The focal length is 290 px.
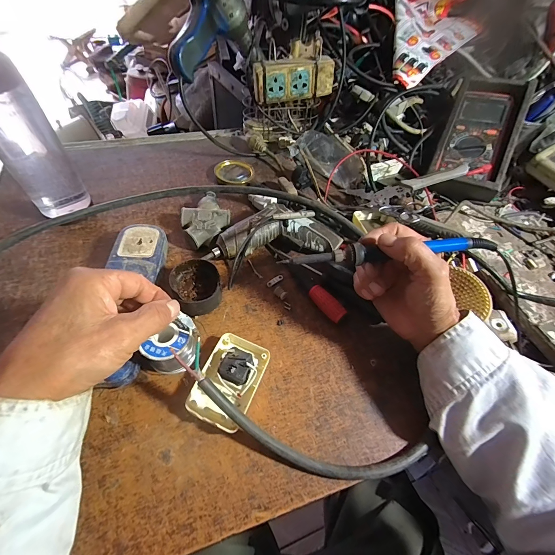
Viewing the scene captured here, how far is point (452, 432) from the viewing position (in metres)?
0.270

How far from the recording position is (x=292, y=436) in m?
0.289

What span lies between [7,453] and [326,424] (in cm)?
25.1

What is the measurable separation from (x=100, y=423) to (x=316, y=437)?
0.213m

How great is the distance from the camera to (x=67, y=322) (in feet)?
0.615

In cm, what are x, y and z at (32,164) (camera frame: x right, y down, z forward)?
(-27.6, -12.7, 32.2)

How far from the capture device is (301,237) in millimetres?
403

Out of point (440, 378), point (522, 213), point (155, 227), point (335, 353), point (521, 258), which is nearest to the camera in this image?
point (440, 378)

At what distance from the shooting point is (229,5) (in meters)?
0.395

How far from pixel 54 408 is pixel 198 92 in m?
1.822

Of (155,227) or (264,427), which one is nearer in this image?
(264,427)

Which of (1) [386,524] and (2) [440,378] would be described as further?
(1) [386,524]

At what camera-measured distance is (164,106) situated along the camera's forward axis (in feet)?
5.692

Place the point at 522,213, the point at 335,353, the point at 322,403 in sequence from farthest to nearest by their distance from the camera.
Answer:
the point at 522,213 → the point at 335,353 → the point at 322,403

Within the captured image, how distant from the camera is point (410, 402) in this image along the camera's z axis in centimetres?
32.5

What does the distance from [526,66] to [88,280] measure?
0.957 m

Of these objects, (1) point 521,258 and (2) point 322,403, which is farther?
(1) point 521,258

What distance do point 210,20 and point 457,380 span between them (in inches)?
20.91

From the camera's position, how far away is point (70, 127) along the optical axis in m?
1.160

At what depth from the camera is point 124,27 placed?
1199mm

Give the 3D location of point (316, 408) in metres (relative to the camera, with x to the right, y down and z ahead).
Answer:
(0.042, 0.140, 0.306)

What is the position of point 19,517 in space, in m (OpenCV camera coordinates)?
(-0.146, 0.136, 0.161)

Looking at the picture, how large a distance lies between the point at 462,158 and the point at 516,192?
0.436 feet
